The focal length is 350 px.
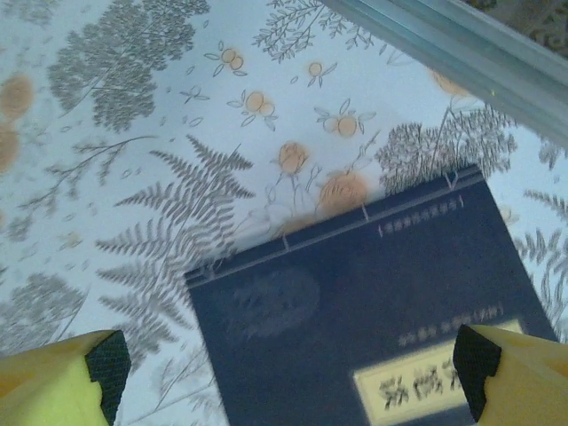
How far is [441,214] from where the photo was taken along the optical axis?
191mm

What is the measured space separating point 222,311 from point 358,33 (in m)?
0.191

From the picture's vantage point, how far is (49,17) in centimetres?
25.2

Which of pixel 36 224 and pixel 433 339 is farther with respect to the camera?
pixel 36 224

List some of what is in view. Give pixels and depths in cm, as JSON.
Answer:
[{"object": "book", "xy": [354, 302], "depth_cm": 19.5}, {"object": "metal frame rail", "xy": [462, 45], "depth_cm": 20.9}]

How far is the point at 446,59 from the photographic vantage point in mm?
208

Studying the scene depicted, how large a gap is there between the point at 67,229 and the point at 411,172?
231mm

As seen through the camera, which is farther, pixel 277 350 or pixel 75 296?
pixel 75 296

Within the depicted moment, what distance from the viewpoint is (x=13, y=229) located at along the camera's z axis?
9.66 inches

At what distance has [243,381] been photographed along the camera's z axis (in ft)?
0.665

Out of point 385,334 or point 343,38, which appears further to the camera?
point 343,38

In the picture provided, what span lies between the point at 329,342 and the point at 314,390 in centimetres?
2.9

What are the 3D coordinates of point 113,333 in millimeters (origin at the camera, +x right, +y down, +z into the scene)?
(-44, 31, 88)

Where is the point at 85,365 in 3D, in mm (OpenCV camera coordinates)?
(-45, 34, 76)

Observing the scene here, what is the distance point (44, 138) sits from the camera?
0.808ft

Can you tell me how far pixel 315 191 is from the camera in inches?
8.35

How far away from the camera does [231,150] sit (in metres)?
0.223

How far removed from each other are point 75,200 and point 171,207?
72 mm
